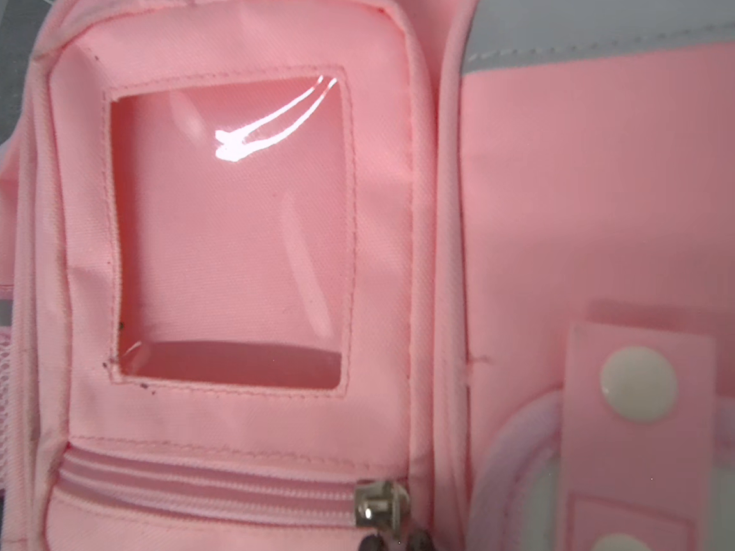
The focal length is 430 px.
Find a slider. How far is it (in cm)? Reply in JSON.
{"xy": [381, 500], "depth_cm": 8.8}
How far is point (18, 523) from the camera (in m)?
0.128
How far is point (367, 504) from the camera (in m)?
0.088
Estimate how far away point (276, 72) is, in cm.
10.9
